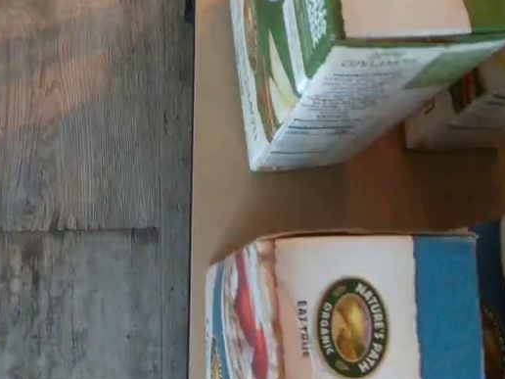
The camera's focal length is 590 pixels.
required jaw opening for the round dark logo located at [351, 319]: 2 centimetres.
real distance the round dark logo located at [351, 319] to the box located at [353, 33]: 9 centimetres.
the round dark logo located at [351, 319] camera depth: 17 centimetres.
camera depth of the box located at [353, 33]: 18 centimetres.
